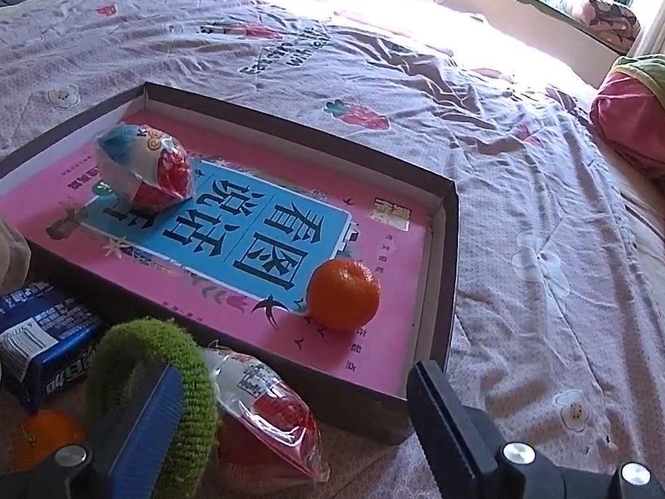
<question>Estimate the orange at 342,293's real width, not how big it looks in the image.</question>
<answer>around 3.8 cm</answer>
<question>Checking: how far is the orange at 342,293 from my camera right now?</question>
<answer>around 21.4 cm</answer>
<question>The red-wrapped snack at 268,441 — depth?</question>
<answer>around 13.5 cm</answer>
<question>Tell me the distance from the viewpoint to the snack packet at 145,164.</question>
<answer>around 24.1 cm</answer>
